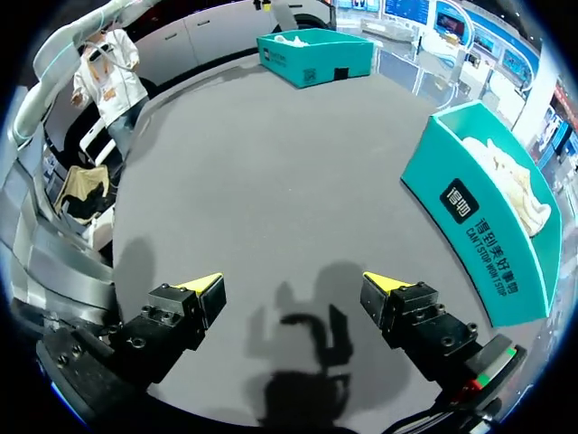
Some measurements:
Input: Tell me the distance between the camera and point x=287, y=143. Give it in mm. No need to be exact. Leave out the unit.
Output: 376
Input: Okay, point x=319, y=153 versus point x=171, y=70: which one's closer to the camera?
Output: point x=319, y=153
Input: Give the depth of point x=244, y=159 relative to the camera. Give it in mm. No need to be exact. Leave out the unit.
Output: 365
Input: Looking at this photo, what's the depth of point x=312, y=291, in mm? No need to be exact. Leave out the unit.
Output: 237
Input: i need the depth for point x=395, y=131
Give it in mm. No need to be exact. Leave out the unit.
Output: 372
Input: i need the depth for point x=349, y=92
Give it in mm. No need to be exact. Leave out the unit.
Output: 468
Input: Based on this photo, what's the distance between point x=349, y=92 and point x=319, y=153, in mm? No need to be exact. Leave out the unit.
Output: 281
